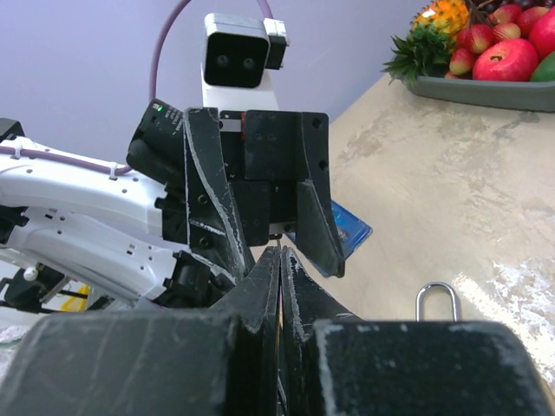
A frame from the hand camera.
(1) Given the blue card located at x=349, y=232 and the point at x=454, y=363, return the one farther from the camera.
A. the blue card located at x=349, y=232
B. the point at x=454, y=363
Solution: A.
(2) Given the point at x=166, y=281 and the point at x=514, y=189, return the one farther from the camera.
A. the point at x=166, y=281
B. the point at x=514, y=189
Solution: A.
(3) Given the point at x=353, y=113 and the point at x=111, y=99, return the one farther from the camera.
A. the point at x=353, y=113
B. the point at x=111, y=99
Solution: A.
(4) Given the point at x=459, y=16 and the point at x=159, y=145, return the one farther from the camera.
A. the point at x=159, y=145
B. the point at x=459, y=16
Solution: B.
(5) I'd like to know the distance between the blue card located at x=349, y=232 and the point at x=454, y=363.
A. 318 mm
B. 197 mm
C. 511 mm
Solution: C.
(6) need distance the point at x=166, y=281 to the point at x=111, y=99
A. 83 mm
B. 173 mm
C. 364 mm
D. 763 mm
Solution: C.
